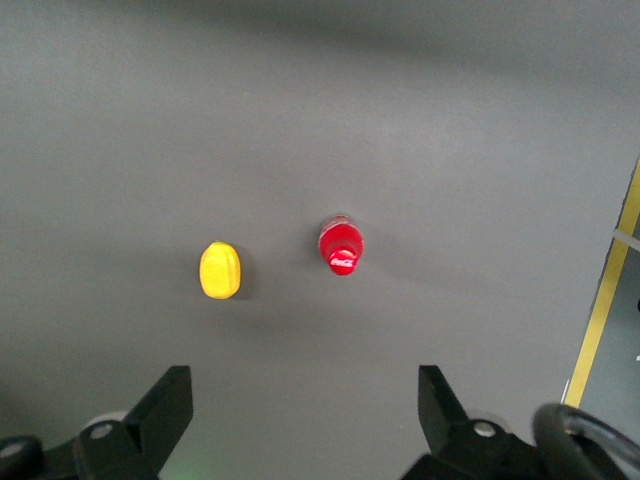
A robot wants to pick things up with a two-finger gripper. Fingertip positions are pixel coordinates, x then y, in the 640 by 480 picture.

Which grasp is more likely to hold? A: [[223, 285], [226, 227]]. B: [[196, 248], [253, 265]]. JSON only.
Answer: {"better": "B", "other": "finger_hits_object"}

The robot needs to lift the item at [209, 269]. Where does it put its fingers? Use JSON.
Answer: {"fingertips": [[204, 244], [242, 291]]}

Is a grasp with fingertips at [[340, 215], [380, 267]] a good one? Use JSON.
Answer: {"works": false, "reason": "slips"}

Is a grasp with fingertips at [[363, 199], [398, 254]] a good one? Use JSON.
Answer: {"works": false, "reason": "misses"}

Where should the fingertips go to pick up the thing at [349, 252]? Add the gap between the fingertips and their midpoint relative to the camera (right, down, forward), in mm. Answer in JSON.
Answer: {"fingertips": [[317, 252], [369, 244]], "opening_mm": 53, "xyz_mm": [19, 8, 390]}

